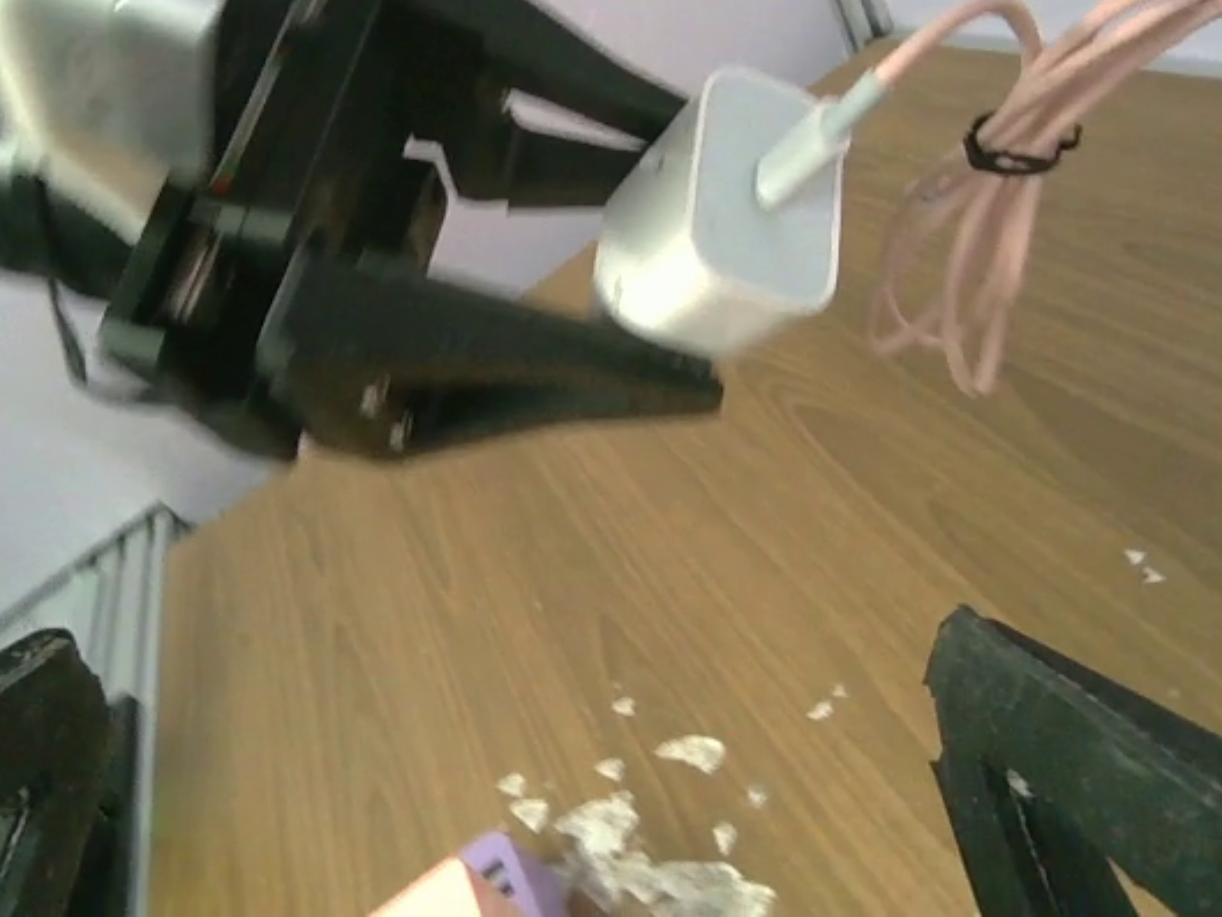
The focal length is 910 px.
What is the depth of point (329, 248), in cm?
16.4
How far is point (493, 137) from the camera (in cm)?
20.1
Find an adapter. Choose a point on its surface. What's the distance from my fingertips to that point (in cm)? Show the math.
Where the fingertips would meet: at (518, 677), depth ~ 9.6 cm
Adapter: at (703, 269), depth ~ 14.2 cm
Forward = object depth - fingertip depth = 14.2 - 9.6 = 4.6 cm
Right of the fingertips ~ 2.9 cm
Down from the fingertips ~ -4.8 cm
Total distance = sqrt(forward**2 + right**2 + down**2) = sqrt(4.6**2 + 2.9**2 + (-4.8)**2) = 7.3 cm
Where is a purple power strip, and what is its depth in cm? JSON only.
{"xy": [523, 869], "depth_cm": 32.0}
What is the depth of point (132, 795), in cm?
50.8
